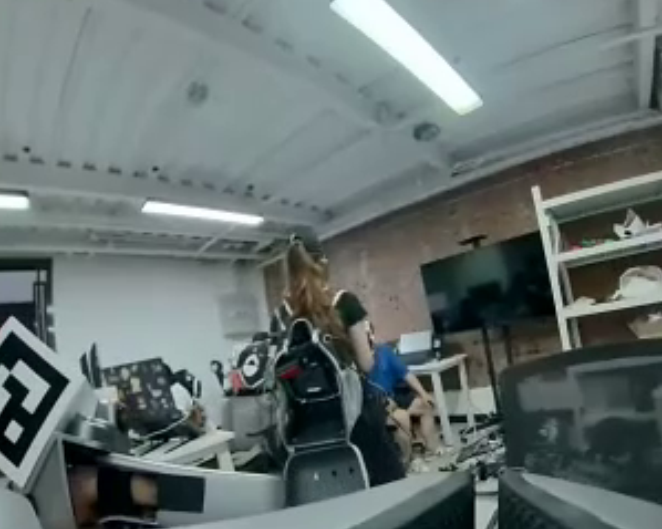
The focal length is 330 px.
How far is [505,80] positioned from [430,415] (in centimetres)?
297.6

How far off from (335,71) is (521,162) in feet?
6.545

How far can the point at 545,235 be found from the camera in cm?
216.7

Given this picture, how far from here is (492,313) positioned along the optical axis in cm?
270.6

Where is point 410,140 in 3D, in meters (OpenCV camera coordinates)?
(0.687, -1.194, 3.128)

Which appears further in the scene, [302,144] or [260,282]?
[260,282]

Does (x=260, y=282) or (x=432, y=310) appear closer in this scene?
(x=432, y=310)

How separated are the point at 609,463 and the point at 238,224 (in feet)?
16.298

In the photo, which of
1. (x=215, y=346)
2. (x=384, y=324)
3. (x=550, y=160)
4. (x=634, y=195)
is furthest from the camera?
(x=215, y=346)

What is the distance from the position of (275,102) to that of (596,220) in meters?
2.957

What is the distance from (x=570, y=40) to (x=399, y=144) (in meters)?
1.916

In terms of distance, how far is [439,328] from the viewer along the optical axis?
3.127 metres

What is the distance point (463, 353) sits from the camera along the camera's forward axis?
10.754ft

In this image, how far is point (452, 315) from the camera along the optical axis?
3018mm

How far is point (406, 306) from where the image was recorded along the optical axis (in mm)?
3941

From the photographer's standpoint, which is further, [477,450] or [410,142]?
[410,142]

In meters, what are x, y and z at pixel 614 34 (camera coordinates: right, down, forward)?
(1.829, -1.846, 1.661)

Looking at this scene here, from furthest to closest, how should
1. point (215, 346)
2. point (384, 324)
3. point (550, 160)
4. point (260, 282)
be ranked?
point (260, 282) → point (215, 346) → point (384, 324) → point (550, 160)

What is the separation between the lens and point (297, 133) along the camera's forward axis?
3.239 m

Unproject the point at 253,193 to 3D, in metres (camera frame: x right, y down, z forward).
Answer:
(-0.953, -0.850, 4.370)

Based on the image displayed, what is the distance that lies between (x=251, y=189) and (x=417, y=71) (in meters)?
2.747

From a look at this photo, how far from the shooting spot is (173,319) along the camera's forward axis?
526.0 cm

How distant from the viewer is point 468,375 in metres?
3.217
